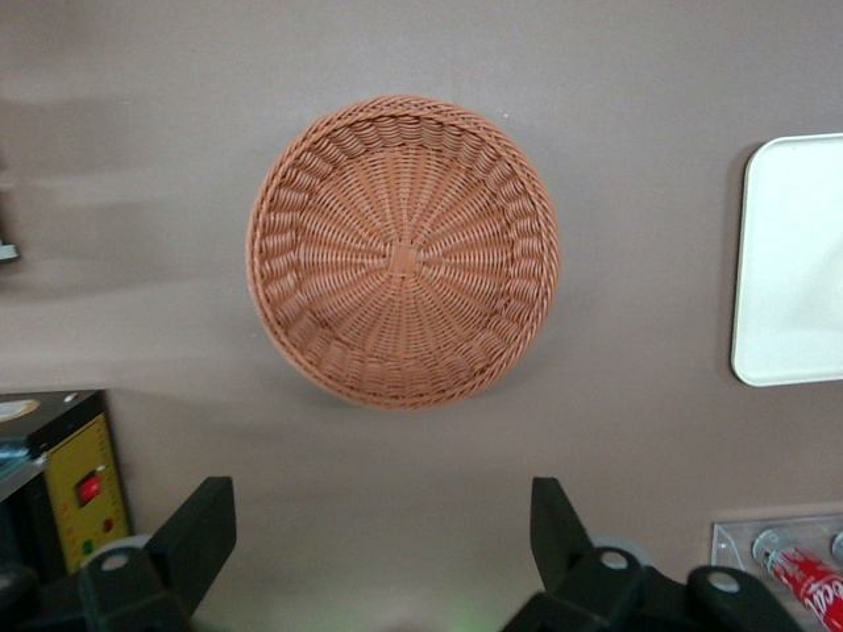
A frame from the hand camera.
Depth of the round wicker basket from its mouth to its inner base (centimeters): 4 centimeters
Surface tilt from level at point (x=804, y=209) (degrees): 0 degrees
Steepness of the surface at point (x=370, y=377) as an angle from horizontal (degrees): 56 degrees
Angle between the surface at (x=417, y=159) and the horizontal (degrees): 3 degrees
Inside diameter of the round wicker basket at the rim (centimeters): 27 centimeters
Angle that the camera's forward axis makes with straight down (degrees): 13 degrees
